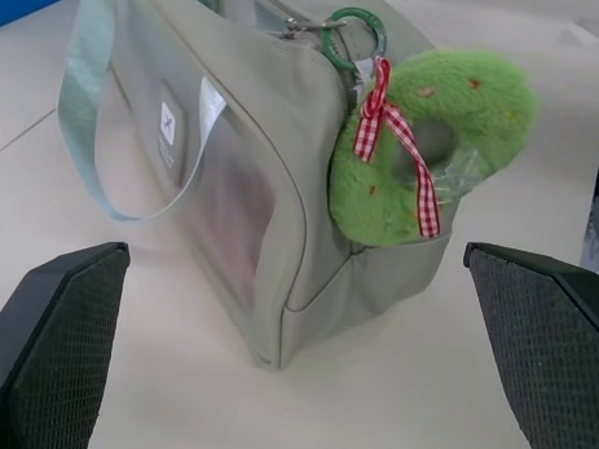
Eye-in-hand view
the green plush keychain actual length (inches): 3
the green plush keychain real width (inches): 2
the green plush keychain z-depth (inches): 6
